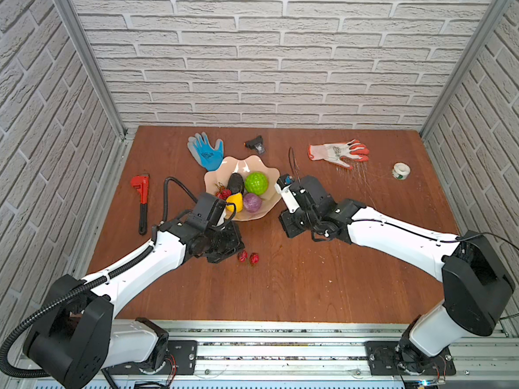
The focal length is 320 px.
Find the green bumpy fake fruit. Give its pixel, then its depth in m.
(256, 183), 0.994 m
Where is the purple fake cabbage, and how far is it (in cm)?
(252, 202), 96.7 cm
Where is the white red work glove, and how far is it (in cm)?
(339, 153), 117.7 cm
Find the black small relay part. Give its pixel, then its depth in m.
(257, 143), 1.187 m
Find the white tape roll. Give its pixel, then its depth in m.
(401, 170), 1.105 m
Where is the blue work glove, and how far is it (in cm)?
(209, 158), 114.4 cm
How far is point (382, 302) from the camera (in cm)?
85.1
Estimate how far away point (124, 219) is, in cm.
99.5
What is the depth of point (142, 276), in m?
0.506
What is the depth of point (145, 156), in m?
1.160
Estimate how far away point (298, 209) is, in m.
0.774
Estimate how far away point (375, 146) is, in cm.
122.8
